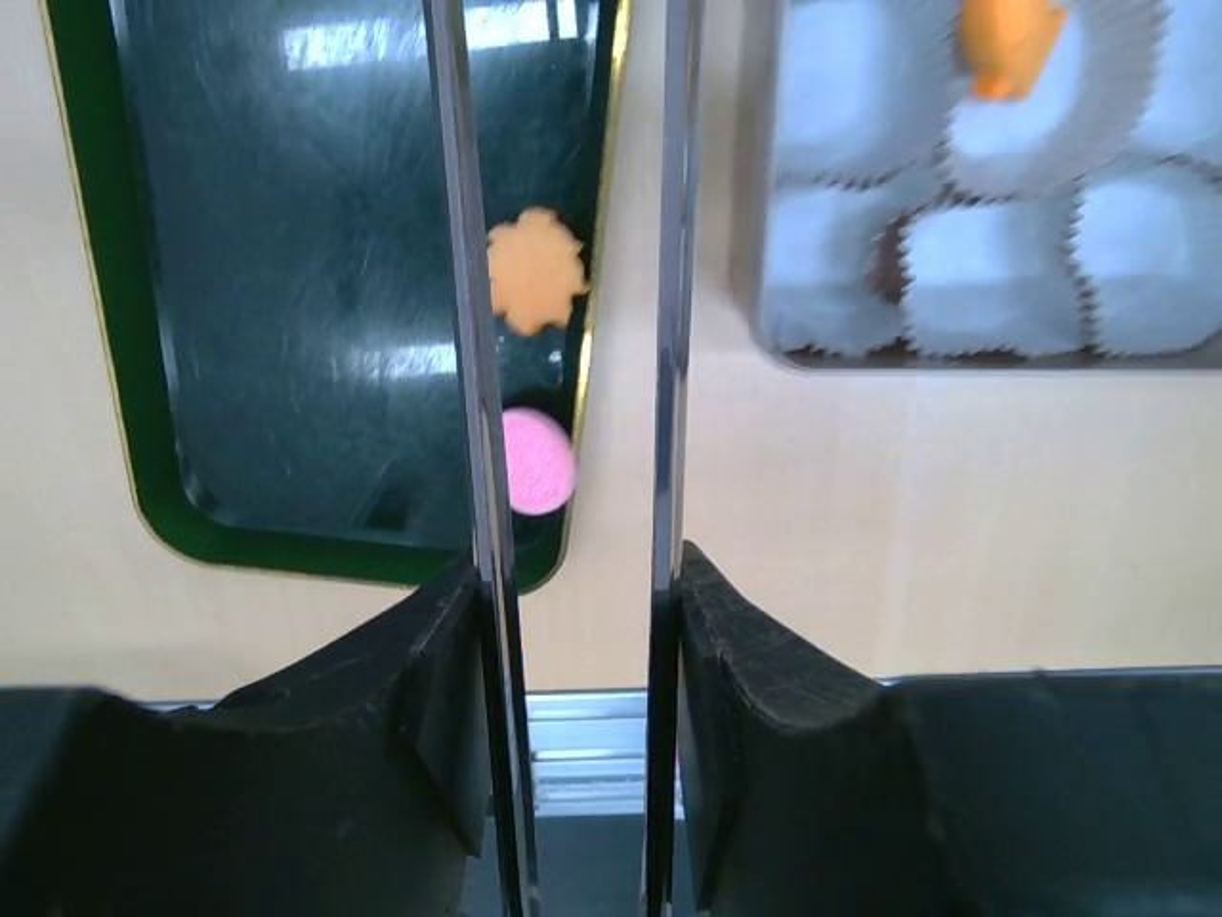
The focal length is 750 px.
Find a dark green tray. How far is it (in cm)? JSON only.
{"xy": [256, 144], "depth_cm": 26.8}
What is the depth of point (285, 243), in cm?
28.4
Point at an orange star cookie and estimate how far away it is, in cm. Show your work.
Position in the image: (537, 268)
Opposite edges: (526, 211), (545, 324)
Size in pixels = √((545 - 526)² + (324 - 211)²) = 115 px
Physical size ≈ 4.0 cm
Distance from the camera = focal length × physical size / size in pixels = 750 × 4.0 / 115 = 26.1 cm
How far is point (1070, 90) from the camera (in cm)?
25.1
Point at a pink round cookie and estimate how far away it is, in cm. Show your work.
Position in the image: (541, 459)
Opposite edges: (537, 412), (544, 513)
Size in pixels = √((544 - 537)² + (513 - 412)²) = 101 px
Physical size ≈ 4.2 cm
Distance from the camera = focal length × physical size / size in pixels = 750 × 4.2 / 101 = 31.2 cm
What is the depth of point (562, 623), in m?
0.365
